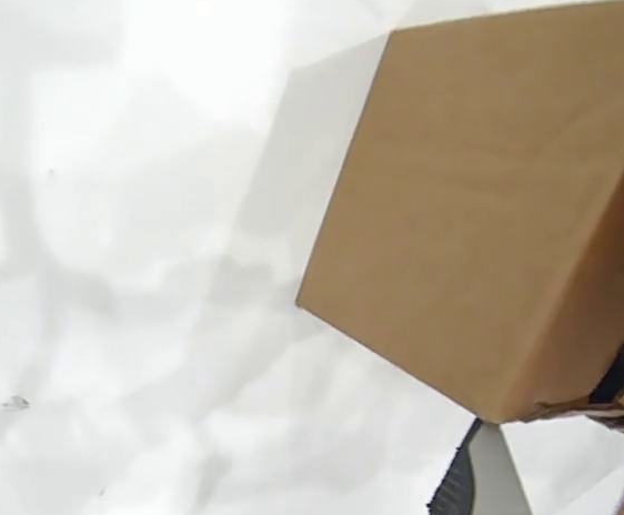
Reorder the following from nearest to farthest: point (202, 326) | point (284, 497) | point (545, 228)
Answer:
point (545, 228)
point (202, 326)
point (284, 497)

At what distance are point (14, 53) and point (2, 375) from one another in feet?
0.259

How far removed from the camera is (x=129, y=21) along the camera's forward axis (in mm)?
132

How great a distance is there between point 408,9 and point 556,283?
9.5cm

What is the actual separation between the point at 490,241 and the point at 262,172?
0.212 ft

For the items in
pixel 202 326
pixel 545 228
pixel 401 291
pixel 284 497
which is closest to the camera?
pixel 545 228

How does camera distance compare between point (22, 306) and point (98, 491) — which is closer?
point (22, 306)

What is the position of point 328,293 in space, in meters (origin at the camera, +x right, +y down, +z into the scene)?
(0.005, 0.011, 0.164)

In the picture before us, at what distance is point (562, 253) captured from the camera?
0.364ft

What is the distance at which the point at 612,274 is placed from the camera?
0.372ft

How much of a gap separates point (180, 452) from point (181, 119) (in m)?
0.102

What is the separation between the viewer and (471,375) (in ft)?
0.389

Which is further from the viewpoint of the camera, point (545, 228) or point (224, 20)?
point (224, 20)

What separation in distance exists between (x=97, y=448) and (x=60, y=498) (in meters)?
0.021

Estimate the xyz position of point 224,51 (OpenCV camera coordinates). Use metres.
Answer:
(-0.022, -0.050, 0.146)

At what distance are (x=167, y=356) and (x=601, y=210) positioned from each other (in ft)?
0.364

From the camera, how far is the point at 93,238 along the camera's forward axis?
0.451 ft

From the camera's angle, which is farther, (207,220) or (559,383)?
(207,220)

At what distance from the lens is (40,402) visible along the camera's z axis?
138 mm

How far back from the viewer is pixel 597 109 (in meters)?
0.114

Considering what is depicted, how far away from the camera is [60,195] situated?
0.430 ft

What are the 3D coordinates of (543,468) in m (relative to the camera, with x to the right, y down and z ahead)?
(0.120, 0.107, 0.281)

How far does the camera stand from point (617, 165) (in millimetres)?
108
